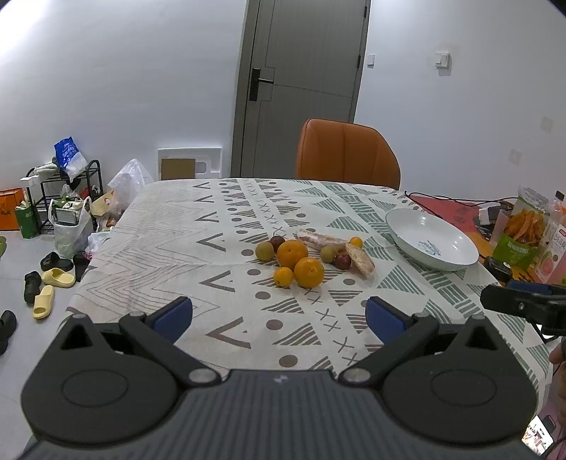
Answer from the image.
What distance separates the point at x=378, y=95 from the camera?
a. 9 ft
b. 5 ft
Answer:
b
depth of the point at x=131, y=58
(Unit: feet) No need to be exact.
Answer:
4 ft.
Which of these two is further from the camera: the point at x=93, y=215, the point at x=215, y=134?
a. the point at x=215, y=134
b. the point at x=93, y=215
Answer:
a
How do the point at x=367, y=405 and the point at x=385, y=253 compare, which is closer to the camera?
a. the point at x=367, y=405
b. the point at x=385, y=253
Answer:
a
How far back from the lens is the point at x=208, y=26?
a. 4 ft
b. 36 ft
c. 17 ft
d. 8 ft
Answer:
a
